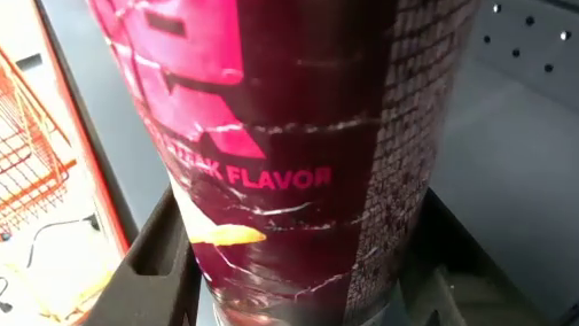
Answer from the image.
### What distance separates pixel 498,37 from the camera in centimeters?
I'd say 29.0 centimeters.

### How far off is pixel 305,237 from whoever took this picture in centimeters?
That's 6.8 centimeters.

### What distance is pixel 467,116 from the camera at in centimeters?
Pixel 467,116 sits about 29.1 centimeters away.

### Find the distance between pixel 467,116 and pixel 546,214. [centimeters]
Around 8.9 centimeters.

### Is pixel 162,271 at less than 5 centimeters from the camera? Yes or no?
no

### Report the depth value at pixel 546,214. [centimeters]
That's 23.7 centimeters.

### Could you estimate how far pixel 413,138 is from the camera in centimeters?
6.1 centimeters.

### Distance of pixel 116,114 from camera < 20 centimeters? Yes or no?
no

